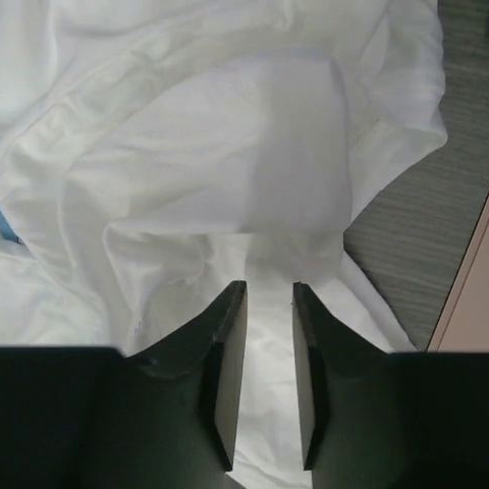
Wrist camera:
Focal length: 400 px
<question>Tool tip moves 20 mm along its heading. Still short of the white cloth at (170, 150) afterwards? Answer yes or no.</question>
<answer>yes</answer>
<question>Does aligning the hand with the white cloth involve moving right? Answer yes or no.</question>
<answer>no</answer>
